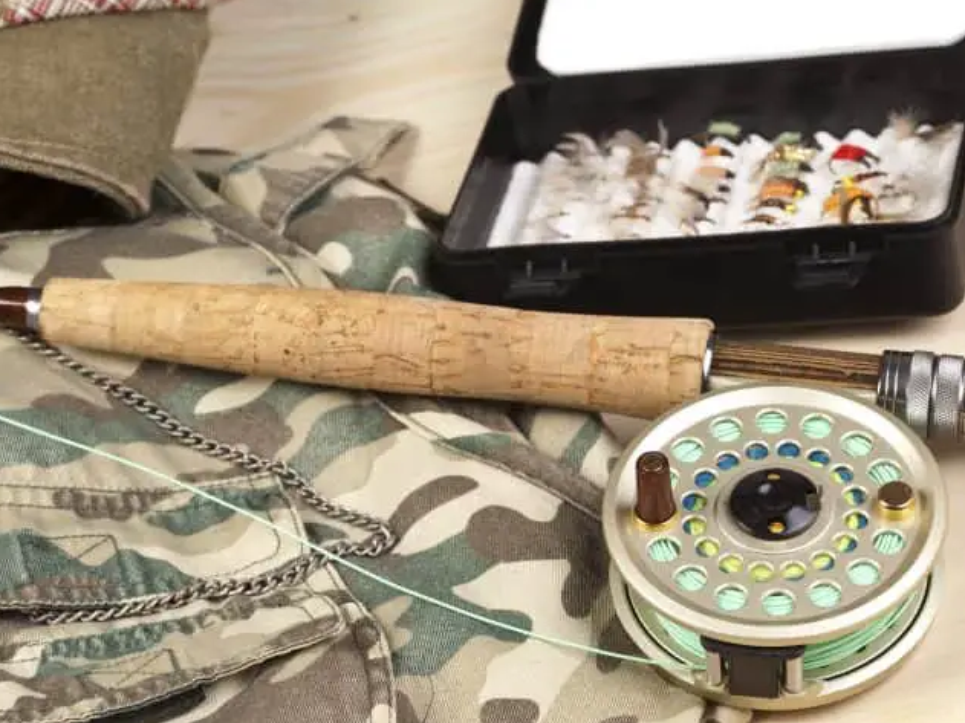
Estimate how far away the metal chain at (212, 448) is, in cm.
103.4
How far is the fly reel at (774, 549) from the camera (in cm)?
98.0
